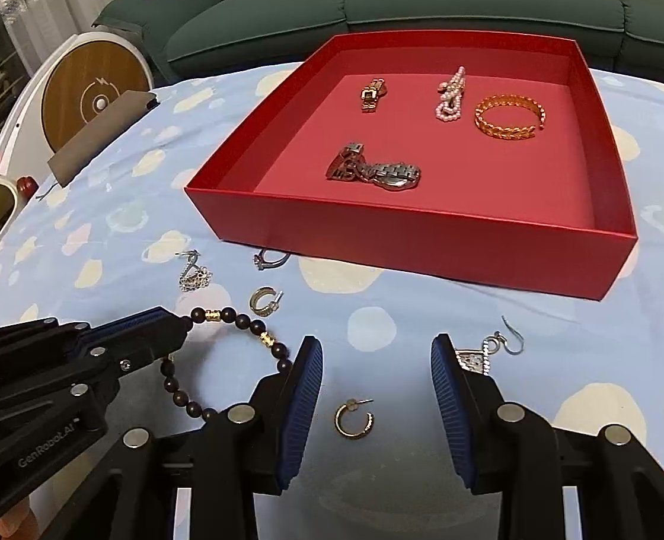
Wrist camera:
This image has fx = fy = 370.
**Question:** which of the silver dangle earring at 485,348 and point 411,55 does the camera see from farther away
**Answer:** Point 411,55.

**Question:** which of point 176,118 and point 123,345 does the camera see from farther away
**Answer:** Point 176,118.

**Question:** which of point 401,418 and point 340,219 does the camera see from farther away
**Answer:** Point 340,219.

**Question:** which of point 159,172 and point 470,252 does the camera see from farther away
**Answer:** Point 159,172.

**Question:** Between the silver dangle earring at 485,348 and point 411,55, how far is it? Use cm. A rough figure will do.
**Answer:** 29 cm.

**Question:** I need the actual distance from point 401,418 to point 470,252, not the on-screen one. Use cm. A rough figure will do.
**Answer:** 8 cm.

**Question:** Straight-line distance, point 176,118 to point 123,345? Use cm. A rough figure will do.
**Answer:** 37 cm.

